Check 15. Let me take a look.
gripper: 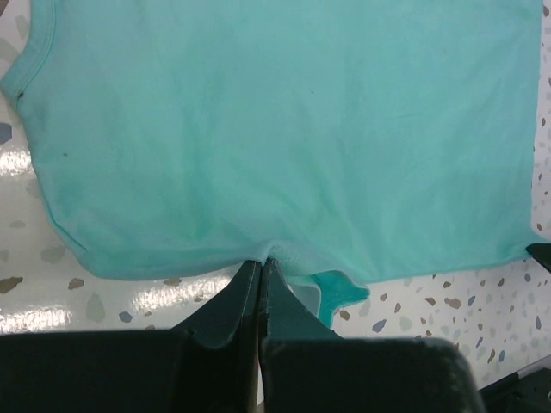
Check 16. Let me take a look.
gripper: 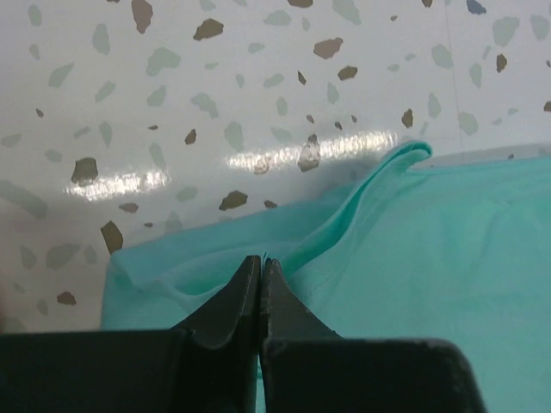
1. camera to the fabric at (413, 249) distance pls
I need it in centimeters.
About 23.7 centimetres.
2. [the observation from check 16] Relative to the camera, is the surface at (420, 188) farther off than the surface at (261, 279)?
Yes.
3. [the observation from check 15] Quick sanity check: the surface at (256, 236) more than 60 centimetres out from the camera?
No.
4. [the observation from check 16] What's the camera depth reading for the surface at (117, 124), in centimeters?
About 20.3 centimetres.
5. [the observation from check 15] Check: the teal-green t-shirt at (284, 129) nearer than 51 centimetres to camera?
Yes.
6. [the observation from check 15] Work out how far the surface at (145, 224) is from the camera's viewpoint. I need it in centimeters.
About 25.4 centimetres.
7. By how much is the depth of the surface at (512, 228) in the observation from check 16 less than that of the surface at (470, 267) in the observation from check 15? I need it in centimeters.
16.7 centimetres.
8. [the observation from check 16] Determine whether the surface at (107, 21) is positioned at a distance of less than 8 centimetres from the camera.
No.
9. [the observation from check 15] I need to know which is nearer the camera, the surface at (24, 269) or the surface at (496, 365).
The surface at (24, 269).
